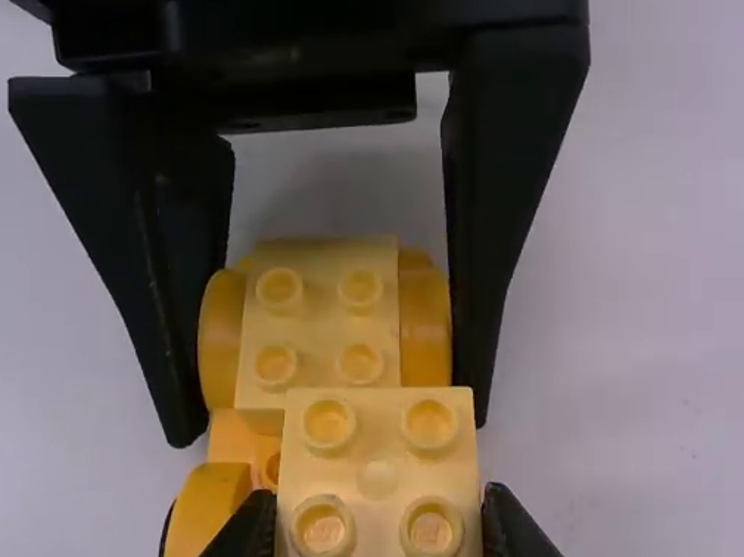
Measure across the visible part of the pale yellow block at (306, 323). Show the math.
Physical size: about 3.0 cm
Edge pixels: (242, 324), (398, 322)
Size in pixels = sqrt((398 - 242)^2 + (324 - 322)^2) = 156 px
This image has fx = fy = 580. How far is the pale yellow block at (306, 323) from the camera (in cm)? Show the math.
Depth = focal length * physical size / size in pixels = 580 * 3.0 / 156 = 11.2 cm
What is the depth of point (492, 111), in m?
0.094
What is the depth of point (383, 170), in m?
0.185
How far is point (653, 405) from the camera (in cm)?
14.5
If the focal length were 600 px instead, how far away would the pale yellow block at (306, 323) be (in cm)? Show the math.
Depth = focal length * physical size / size in pixels = 600 * 3.0 / 156 = 11.5 cm
